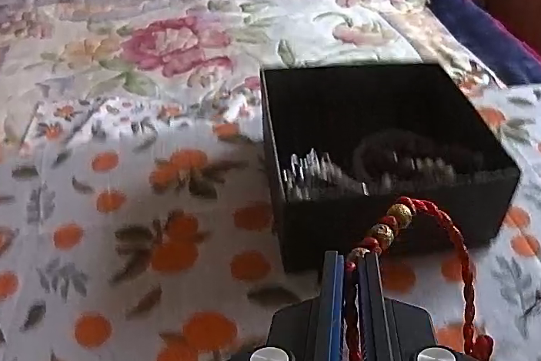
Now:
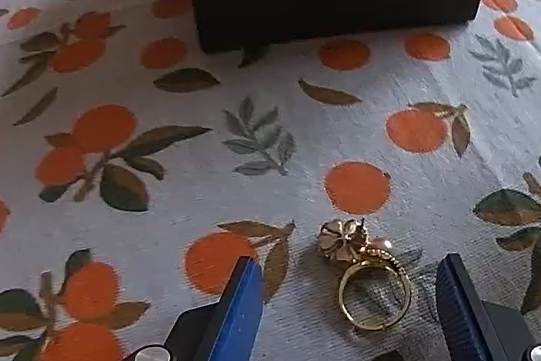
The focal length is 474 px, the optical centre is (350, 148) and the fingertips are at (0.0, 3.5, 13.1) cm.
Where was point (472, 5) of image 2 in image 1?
[495, 229]
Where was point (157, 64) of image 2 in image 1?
[246, 276]
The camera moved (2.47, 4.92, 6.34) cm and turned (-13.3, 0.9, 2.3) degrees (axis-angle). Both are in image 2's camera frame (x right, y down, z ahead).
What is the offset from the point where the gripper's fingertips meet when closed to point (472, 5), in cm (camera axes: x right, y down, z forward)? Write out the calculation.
Match in image 1: (495, 229)
Lens distortion: too large to triangulate
Depth ≈ 20.7 cm
Right of the camera ≈ 5.6 cm
Down from the camera ≈ -6.6 cm
From the fingertips = (right, down, depth) − fingertips = (5.6, -6.6, 20.7) − (0.0, 3.5, 13.1) = (5.6, -10.1, 7.6) cm
Is that point where the fingertips would close? no
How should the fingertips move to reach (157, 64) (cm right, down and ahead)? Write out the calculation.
Match in image 1: (246, 276)
Lens distortion: too large to triangulate
Depth ≈ 18.7 cm
Right of the camera ≈ -8.2 cm
Down from the camera ≈ -3.6 cm
From the fingertips = (right, down, depth) − fingertips = (-8.2, -3.6, 18.7) − (0.0, 3.5, 13.1) = (-8.2, -7.1, 5.6) cm
Is that point where the fingertips would close? no
